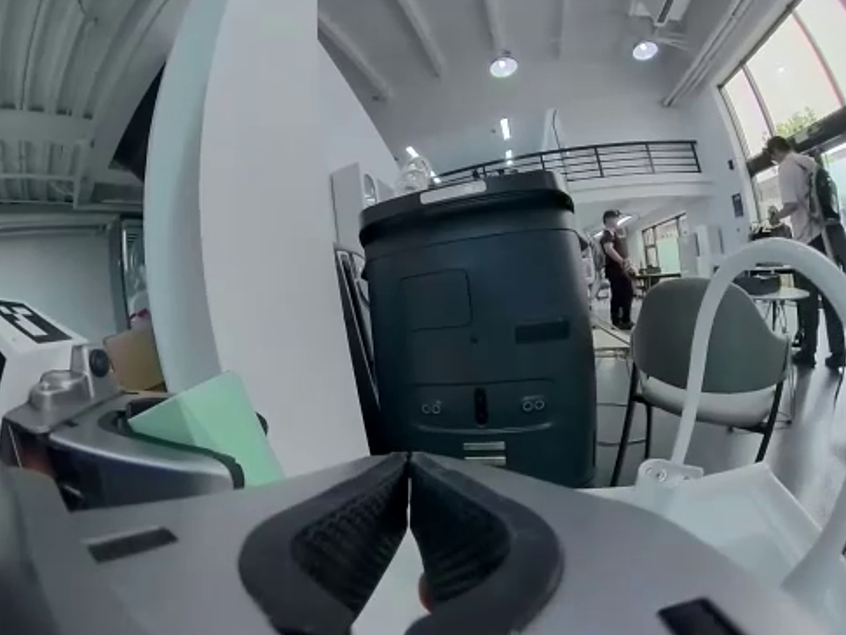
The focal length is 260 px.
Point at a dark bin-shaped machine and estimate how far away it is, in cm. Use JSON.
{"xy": [482, 332], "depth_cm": 54.3}
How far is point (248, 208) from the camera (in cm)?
28.6
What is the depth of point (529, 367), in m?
0.526
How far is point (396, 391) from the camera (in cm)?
63.1
